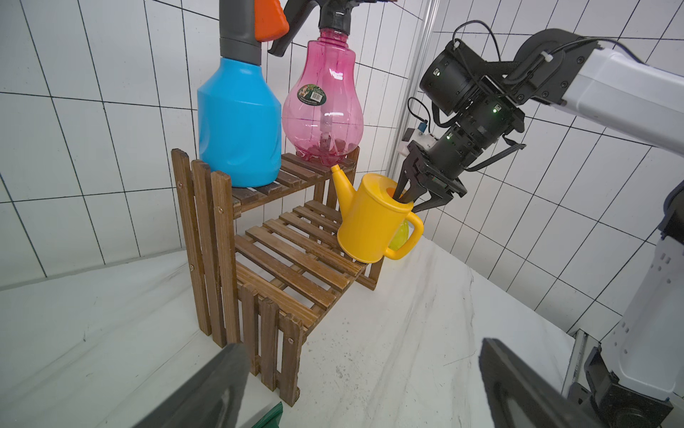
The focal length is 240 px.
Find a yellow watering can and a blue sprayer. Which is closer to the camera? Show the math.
Yellow watering can: at (370, 222), depth ≈ 35.3 cm
Blue sprayer: at (239, 130), depth ≈ 26.1 cm
Compare the depths: 26.1 < 35.3
Closer: blue sprayer
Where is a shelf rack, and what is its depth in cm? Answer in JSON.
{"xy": [288, 259], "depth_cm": 37.4}
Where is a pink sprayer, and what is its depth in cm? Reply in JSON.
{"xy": [321, 111], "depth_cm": 35.8}
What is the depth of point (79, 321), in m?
0.374
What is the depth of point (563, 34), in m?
0.234
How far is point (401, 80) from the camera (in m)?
0.831
